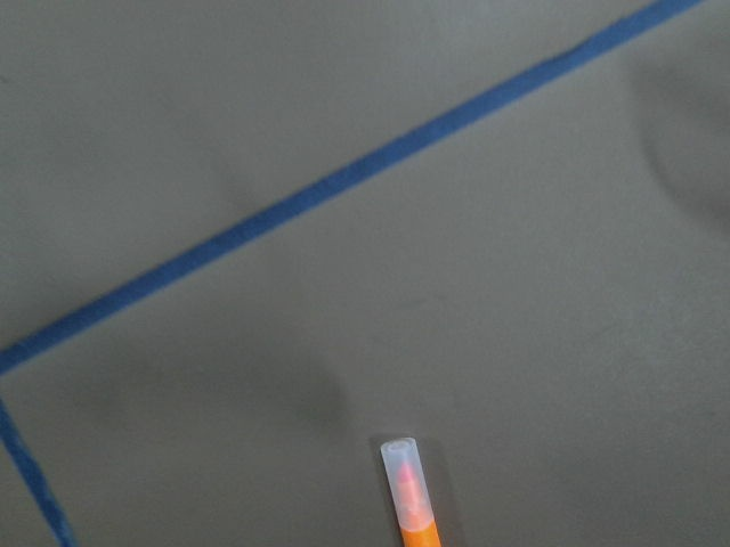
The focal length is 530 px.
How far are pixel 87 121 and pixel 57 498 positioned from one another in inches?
6.74

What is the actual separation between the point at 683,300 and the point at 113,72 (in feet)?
0.89

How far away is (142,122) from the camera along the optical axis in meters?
0.23

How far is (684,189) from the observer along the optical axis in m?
0.23

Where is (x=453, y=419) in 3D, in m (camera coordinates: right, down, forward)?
(0.039, 0.065, 0.239)

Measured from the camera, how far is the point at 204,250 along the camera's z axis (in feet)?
0.77

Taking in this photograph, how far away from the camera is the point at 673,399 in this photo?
9.32 inches

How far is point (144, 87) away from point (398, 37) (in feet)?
0.37

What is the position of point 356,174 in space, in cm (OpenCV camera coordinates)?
(-0.4, -4.5, 23.4)

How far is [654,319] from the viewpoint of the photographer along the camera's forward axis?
23.5 centimetres

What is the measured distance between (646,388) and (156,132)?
24.5 cm

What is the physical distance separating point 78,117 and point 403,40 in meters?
0.15

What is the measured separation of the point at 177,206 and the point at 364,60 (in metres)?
0.10

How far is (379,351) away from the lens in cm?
23.8

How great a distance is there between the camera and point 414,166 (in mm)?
233

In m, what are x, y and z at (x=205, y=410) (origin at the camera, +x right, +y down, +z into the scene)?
(-0.072, 0.061, 0.240)

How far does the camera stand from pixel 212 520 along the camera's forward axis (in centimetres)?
24.2

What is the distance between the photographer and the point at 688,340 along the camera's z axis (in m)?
0.23
